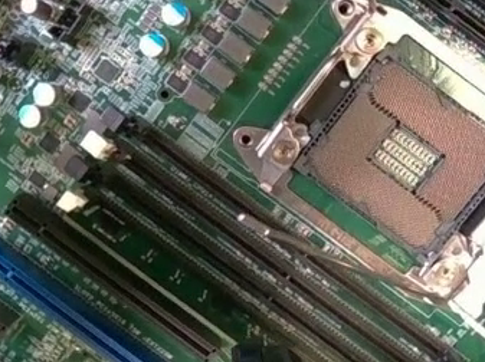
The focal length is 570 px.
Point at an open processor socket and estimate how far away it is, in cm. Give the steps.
Position in the image: (409, 148)
Edge pixels: (344, 248), (481, 67)
Apparent size = √((481 − 344)² + (248 − 67)²) = 227 px
Real size ≈ 7.8 cm
Distance = focal length × real size / apparent size = 570 × 7.8 / 227 = 19.6 cm
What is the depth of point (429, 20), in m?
0.19
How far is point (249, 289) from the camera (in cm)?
20.0
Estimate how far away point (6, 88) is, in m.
0.20
